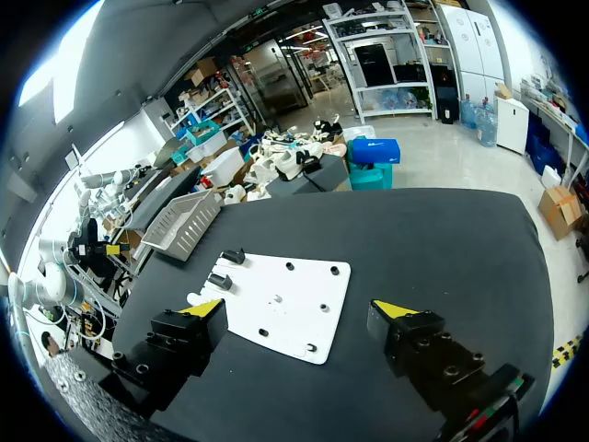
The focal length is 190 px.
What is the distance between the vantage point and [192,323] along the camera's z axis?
64mm

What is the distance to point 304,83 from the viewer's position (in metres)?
4.171

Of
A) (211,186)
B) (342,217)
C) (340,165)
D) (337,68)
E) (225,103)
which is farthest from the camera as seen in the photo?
(337,68)

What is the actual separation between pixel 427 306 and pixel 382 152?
1159mm

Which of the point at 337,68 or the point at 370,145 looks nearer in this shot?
the point at 370,145

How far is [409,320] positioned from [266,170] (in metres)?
1.028

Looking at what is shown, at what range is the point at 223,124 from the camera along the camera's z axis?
3.352m

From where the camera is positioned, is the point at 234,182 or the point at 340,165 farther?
the point at 234,182

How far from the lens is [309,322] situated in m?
0.253

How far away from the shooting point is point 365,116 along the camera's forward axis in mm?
2572

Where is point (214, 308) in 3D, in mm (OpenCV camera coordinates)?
(-43, 40, 88)

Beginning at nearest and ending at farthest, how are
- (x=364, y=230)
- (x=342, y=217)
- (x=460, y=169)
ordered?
(x=364, y=230) < (x=342, y=217) < (x=460, y=169)

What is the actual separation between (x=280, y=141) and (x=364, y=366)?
1248 millimetres

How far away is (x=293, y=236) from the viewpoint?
15.49 inches

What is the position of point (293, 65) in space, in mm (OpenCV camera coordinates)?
(-141, -4345, 3723)

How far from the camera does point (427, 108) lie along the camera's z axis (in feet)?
6.389

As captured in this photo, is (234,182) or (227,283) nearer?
(227,283)

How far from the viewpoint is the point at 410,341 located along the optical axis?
56mm

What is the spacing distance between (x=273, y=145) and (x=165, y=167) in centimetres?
348.1

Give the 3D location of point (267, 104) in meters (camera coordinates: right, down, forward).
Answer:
(-0.638, -2.599, 3.333)

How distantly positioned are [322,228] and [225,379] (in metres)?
0.331

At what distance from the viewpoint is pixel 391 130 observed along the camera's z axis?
2114mm

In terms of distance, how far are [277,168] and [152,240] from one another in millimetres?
628
